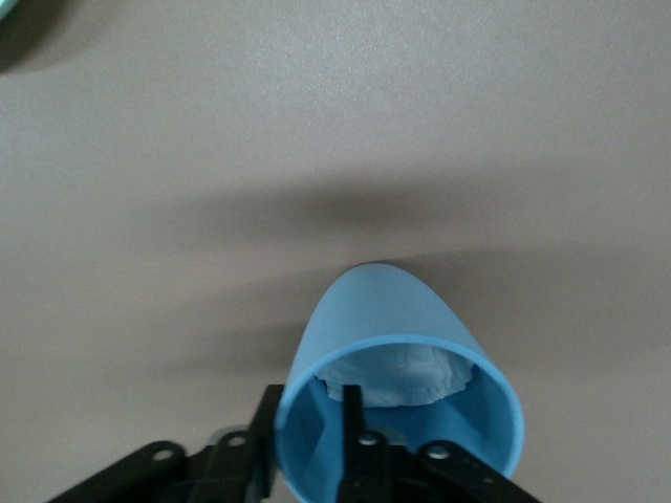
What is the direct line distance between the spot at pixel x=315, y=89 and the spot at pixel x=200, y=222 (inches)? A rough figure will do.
~4 inches

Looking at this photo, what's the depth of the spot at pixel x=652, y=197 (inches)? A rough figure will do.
~8 inches

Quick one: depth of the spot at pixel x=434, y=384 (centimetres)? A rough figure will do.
~19 centimetres

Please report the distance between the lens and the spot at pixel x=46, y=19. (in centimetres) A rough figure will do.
~19 centimetres

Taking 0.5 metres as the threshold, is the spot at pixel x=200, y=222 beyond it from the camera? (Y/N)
N

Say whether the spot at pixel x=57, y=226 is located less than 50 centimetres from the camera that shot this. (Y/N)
Y

